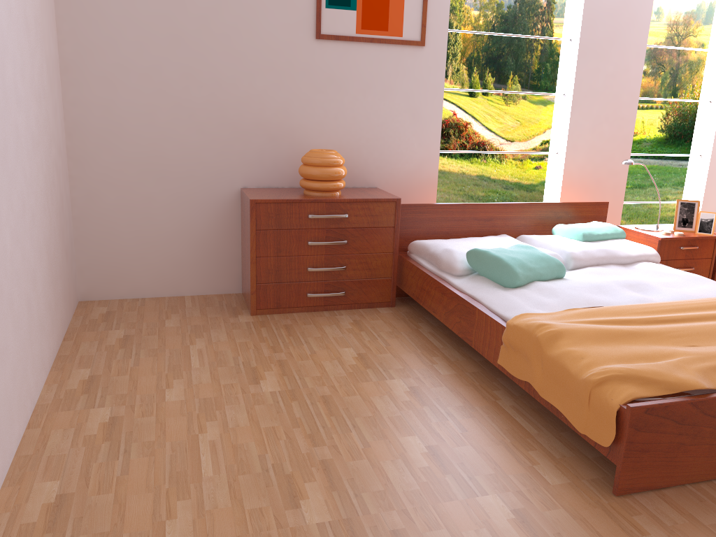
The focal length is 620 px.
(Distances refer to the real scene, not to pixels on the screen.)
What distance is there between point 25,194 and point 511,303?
194 centimetres

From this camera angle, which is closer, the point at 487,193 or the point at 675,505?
the point at 675,505

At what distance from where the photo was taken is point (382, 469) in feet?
6.40

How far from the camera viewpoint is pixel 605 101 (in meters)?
4.03

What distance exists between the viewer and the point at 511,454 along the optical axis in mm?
2063

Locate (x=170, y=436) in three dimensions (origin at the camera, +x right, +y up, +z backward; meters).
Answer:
(-0.63, -0.57, -2.09)

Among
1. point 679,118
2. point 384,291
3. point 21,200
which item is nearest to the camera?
point 21,200

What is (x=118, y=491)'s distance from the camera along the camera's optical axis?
179cm

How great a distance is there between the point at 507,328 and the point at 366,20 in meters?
2.00

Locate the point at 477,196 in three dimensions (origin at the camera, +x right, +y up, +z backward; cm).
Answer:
(120, 72, -623)

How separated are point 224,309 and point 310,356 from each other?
0.79 meters

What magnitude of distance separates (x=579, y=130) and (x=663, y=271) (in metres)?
1.21

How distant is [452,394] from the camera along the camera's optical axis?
97.6 inches

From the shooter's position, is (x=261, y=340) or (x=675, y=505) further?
(x=261, y=340)

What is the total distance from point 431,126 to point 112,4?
184 centimetres

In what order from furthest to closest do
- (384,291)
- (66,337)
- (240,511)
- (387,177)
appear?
1. (387,177)
2. (384,291)
3. (66,337)
4. (240,511)

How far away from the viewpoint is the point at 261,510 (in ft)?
5.68

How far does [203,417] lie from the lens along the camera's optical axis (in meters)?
2.22

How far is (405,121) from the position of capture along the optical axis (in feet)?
12.1

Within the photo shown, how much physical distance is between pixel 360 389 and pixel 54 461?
1.11 m

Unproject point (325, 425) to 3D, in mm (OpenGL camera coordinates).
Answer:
(-115, -557, -2201)

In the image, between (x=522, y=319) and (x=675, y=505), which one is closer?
(x=675, y=505)

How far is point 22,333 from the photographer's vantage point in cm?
211
